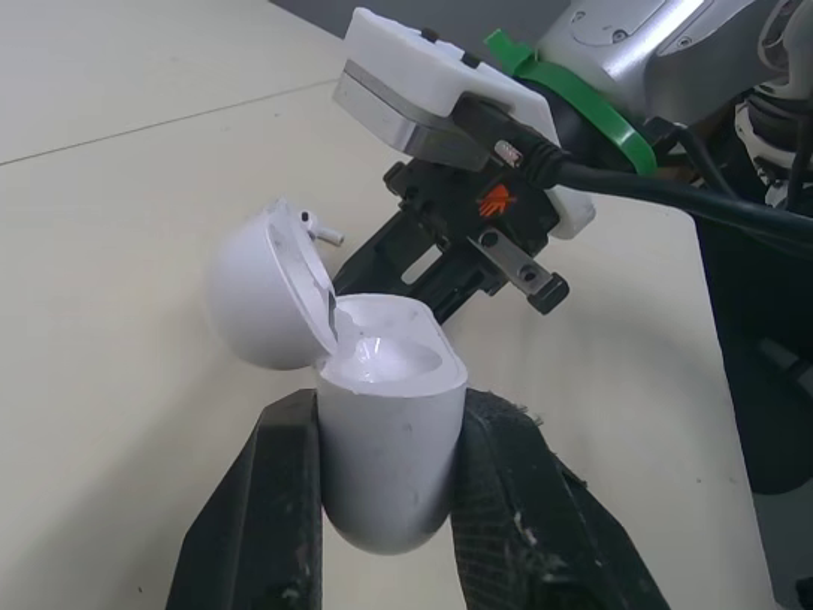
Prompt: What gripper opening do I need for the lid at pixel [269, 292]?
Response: Approximately 1.8 centimetres.

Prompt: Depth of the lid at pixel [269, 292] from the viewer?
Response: Approximately 7.8 centimetres.

